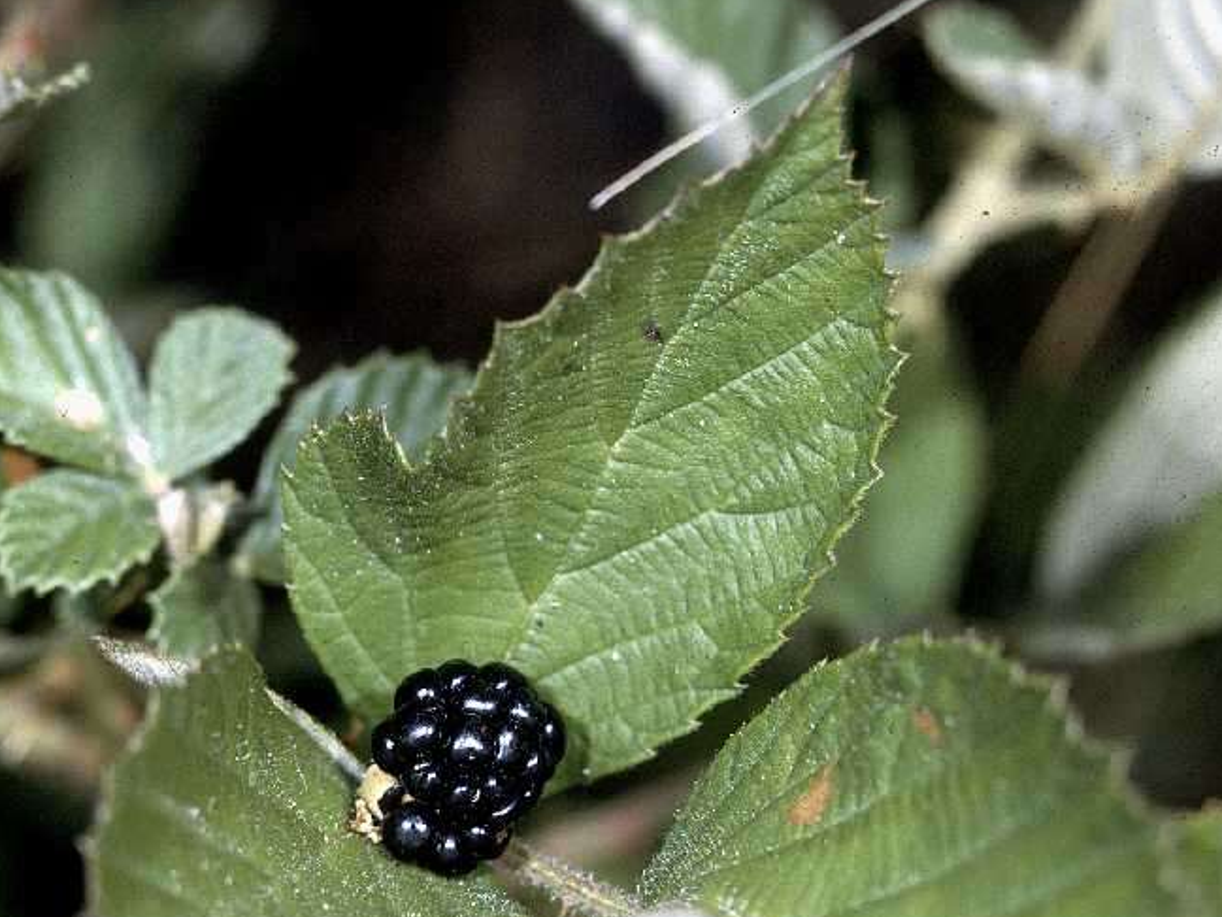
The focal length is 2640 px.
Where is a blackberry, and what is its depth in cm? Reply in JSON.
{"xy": [457, 765], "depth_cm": 19.9}
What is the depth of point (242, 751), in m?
0.19
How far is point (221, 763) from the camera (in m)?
0.19
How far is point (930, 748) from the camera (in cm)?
18.9
